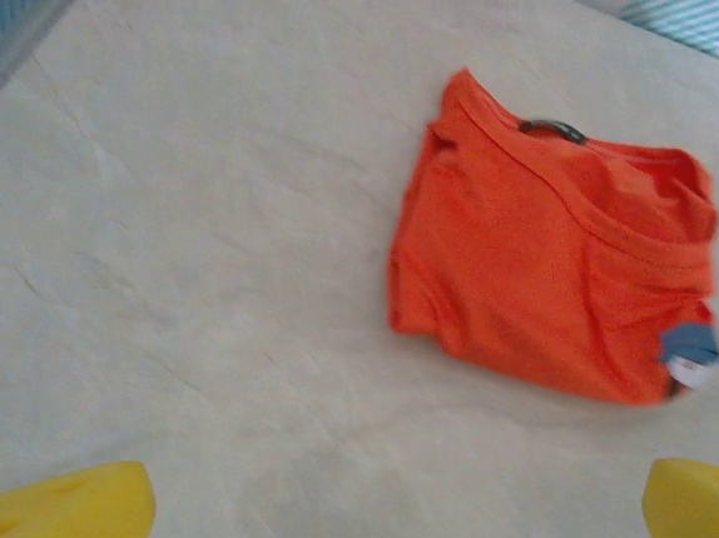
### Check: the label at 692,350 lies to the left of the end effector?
no

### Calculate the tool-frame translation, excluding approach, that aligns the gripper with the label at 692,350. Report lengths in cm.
right by 16.5 centimeters and down by 7.1 centimeters

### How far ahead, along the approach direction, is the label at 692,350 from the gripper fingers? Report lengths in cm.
16.2 centimeters

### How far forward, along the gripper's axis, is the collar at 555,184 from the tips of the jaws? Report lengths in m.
0.220 meters

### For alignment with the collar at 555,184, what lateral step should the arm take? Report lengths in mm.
right by 94 millimeters

